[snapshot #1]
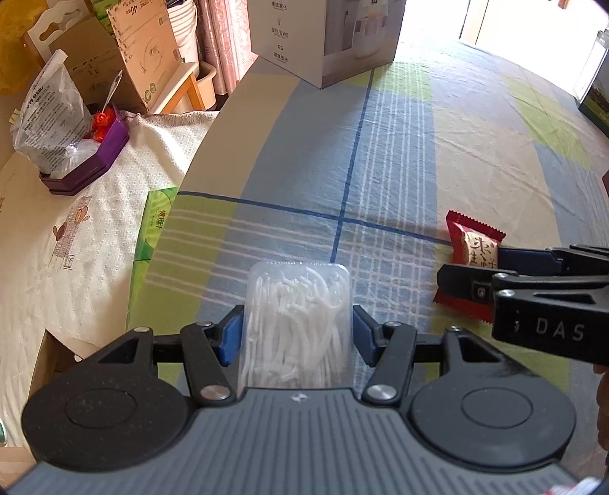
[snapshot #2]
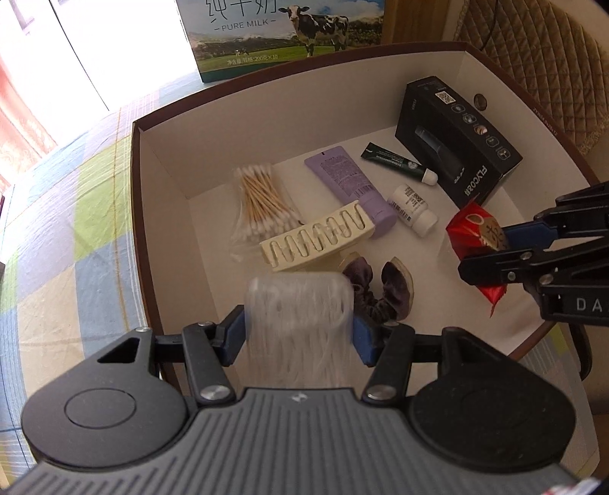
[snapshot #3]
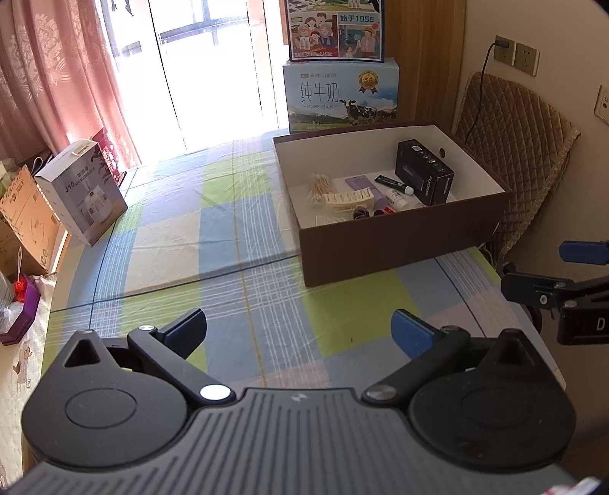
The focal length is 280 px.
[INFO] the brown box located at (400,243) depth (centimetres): 38
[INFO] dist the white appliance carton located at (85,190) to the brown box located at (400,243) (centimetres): 60
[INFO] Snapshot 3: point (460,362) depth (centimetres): 8
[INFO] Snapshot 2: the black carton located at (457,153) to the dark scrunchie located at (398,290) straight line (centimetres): 14
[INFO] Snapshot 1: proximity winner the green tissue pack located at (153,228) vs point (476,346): point (476,346)
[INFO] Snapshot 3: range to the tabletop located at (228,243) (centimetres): 49
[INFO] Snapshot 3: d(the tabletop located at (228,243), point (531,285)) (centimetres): 44
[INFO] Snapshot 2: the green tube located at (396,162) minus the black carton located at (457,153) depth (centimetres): 5
